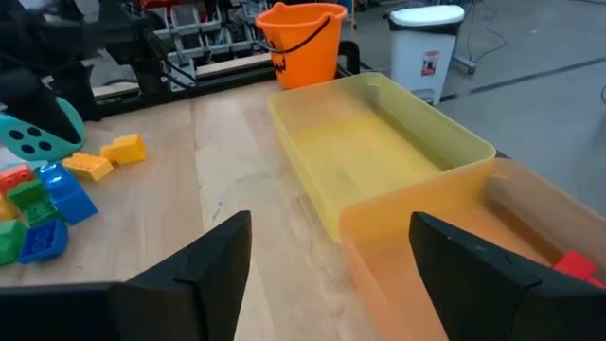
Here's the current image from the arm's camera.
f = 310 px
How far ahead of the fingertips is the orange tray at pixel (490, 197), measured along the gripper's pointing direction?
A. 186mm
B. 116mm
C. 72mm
A
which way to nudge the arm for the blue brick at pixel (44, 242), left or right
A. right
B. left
B
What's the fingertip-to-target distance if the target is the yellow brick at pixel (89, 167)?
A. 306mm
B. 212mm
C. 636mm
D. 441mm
D
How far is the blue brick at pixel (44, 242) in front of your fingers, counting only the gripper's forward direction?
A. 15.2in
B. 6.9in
B
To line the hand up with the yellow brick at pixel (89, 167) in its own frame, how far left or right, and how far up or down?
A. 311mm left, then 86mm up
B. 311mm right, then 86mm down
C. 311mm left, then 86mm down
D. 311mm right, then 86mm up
C
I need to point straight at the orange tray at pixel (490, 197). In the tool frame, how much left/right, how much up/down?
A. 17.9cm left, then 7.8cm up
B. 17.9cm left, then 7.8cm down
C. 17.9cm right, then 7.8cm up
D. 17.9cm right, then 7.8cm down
D
